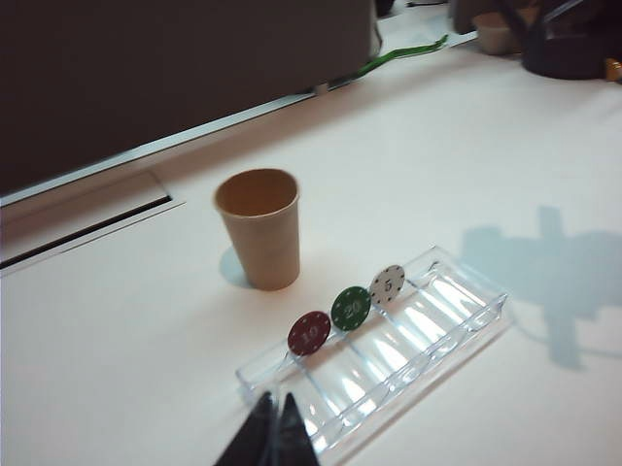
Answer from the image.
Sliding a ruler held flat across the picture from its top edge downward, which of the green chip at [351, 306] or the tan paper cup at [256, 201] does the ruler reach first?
The tan paper cup
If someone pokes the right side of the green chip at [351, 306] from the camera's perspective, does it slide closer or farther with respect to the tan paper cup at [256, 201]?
Closer
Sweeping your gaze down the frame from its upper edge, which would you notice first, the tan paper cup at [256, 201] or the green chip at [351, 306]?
The tan paper cup
